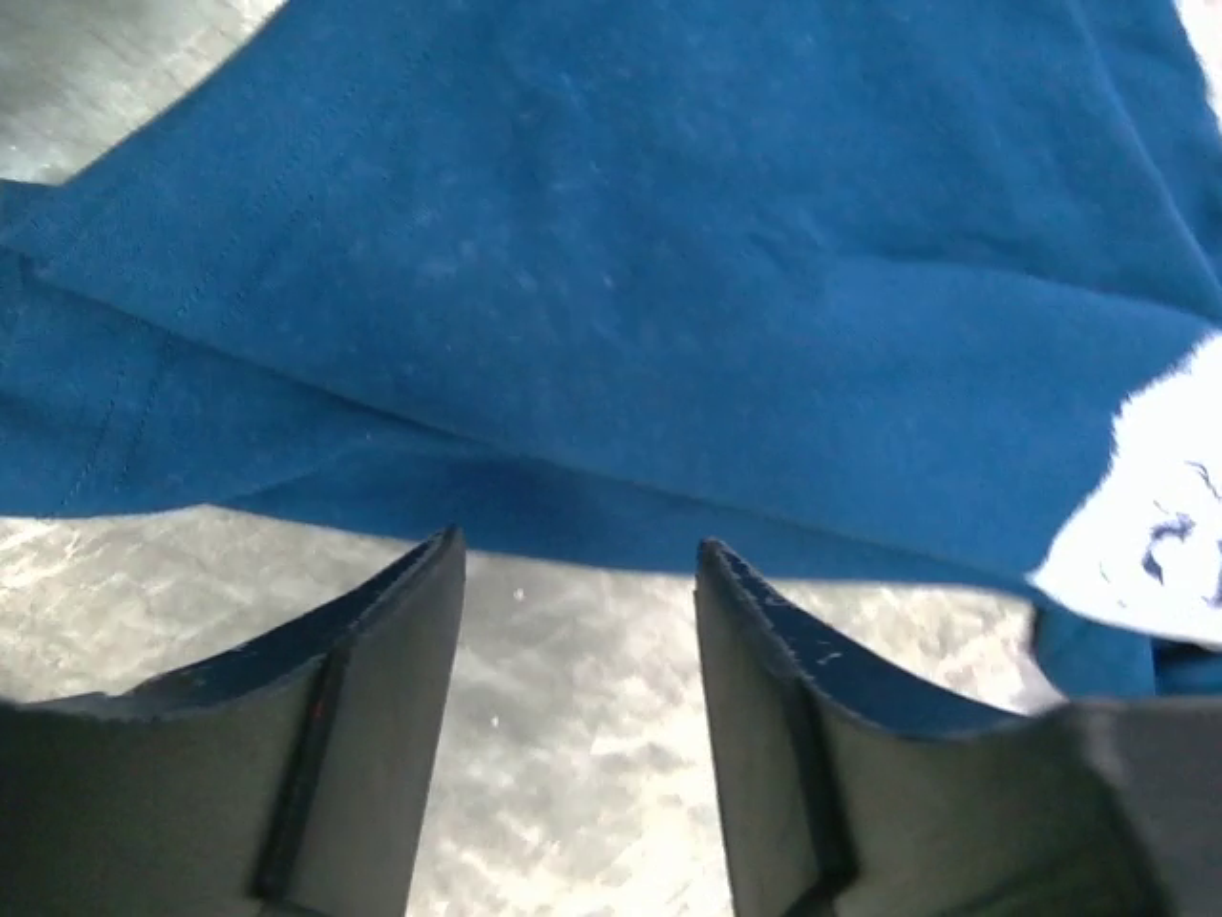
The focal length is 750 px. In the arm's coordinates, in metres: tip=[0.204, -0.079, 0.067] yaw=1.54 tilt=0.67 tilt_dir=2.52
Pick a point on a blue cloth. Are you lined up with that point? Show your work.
Blue cloth: pixel (600, 281)
Where the gripper would land if lowered vertically: (499, 461)
Offset right in the image ≈ 0.027 m
Offset up in the image ≈ 0.047 m
Image right, in the arm's axes = (cos(yaw), sin(yaw)) = (cos(1.54), sin(1.54)) = (0.031, 1.000)
Image up, in the arm's axes = (-sin(yaw), cos(yaw)) = (-1.000, 0.031)
Move = offset right × image right + offset up × image up = 0.027 × (0.031, 1.000) + 0.047 × (-1.000, 0.031) = (-0.046, 0.028) m
Target = tip + move = (0.204, -0.079) + (-0.046, 0.028) = (0.158, -0.051) m
Distance to move = √((-0.046)² + 0.028²) = 0.054 m
Lined up (within 0.02 m)? 0.054 ≥ 0.02, so no
